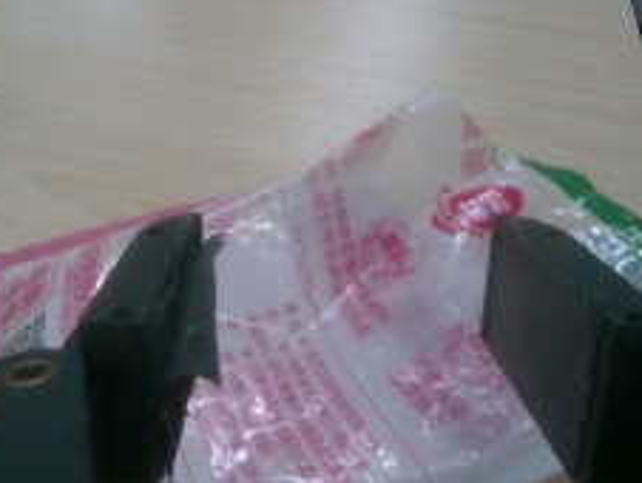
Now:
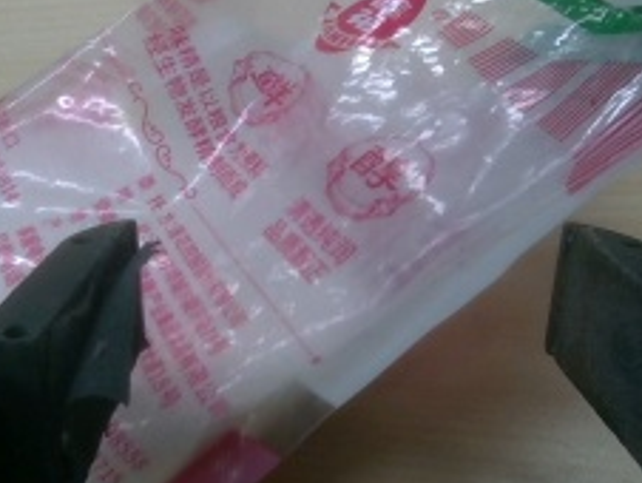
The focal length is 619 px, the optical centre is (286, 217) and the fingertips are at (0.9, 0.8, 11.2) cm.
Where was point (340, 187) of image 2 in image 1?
[458, 355]
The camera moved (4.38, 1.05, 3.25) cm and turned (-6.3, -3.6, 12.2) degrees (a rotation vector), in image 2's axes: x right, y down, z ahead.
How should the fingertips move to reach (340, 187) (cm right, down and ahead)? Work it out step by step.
Same point in image 1: (458, 355)
Lens distortion: small
Without the rotation = (458, 355) rotated by (6.3, 3.6, -12.2) degrees = (516, 244)
Disparity in x = 516 - 340 = 176 px
Pixels from centre = 516 - 286 = 230 px
Depth = (focal length * move right - pixels from centre * move ahead) / disparity = (619 * 4.38 - 230 * 3.25) / 176 = (2711.22 - 747.5) / 176 = 1963.72 / 176 = 11.2 cm
Right of the camera = (x - centre x) * depth / focal length = (340 - 286) * 11.2 / 619 = 1.0 cm
Down from the camera = (y - centre y) * depth / focal length = (187 - 217) * 11.2 / 619 = -0.5 cm
Offset = (right, down, depth) - fingertips = (1.0, -0.5, 11.2) - (0.9, 0.8, 11.2) = (0.1, -1.3, 0.0) cm
Would the fingertips close on that exact spot? maybe
